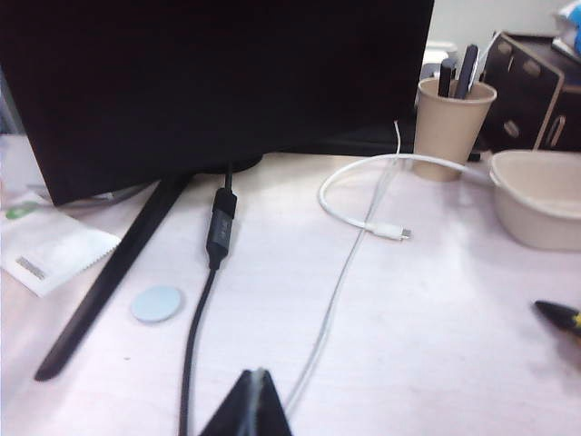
### If I wanted my jaws lined up with the pen cup @ x=448, y=123, how far would I slide sideways?
0.156 metres to the right

### Along the line the hand is pointing, how far ahead of the fingertips does the pen cup @ x=448, y=123 lie?
0.343 metres

